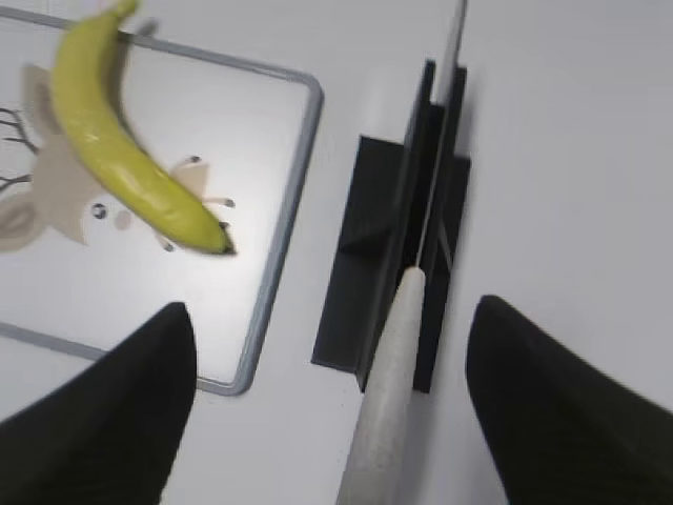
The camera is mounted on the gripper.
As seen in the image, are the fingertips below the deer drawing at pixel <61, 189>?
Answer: yes
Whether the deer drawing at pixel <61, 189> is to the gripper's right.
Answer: no
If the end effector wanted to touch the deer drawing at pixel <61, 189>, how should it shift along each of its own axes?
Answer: 0.177 m to the left, 0.044 m down and 0.233 m forward
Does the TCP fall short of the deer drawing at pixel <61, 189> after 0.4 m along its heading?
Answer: no
